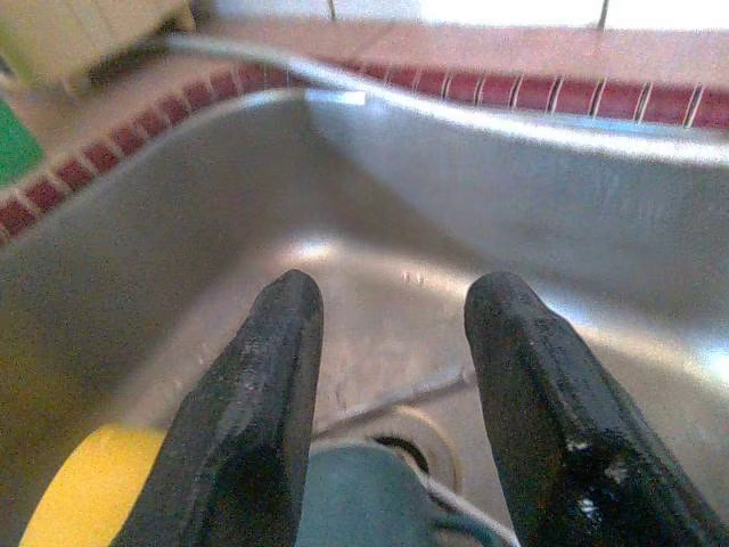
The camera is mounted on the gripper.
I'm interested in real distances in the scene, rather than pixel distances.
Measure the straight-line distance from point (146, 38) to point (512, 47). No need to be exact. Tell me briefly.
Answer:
Just about 267 millimeters.
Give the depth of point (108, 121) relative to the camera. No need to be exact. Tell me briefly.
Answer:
Roughly 276 millimeters.
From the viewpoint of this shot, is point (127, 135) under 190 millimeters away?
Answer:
no
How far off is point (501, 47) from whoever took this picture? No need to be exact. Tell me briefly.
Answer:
Roughly 255 millimeters from the viewpoint.
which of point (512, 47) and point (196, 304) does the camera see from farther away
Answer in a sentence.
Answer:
That would be point (196, 304).
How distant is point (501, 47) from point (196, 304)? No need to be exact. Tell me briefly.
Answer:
About 266 millimeters apart.
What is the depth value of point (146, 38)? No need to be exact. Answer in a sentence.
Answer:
The camera is 345 millimeters from point (146, 38).
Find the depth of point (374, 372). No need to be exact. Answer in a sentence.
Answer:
I'd estimate 313 millimeters.
